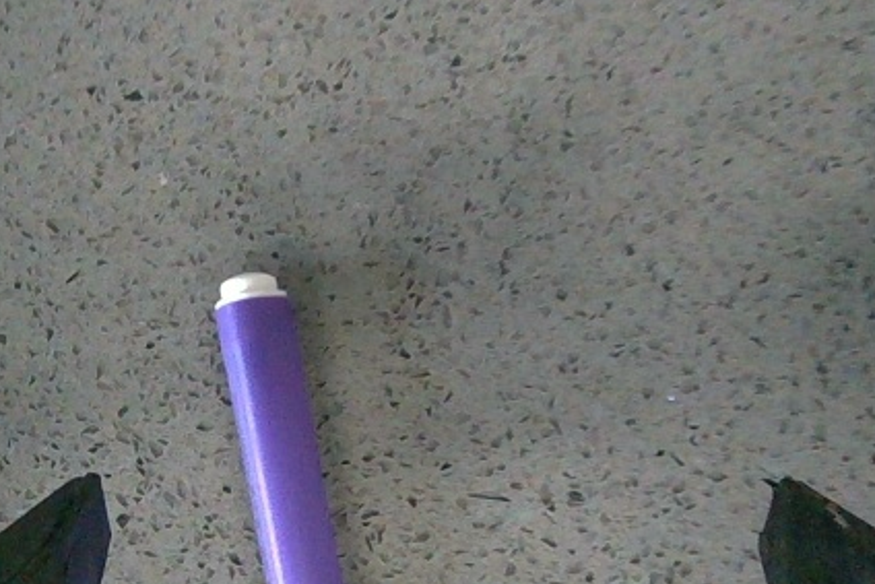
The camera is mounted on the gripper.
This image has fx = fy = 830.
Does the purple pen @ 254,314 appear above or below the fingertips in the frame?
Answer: above
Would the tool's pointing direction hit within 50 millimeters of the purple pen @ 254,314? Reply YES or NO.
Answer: YES
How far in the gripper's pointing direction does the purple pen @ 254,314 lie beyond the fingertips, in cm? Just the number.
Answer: 6.8
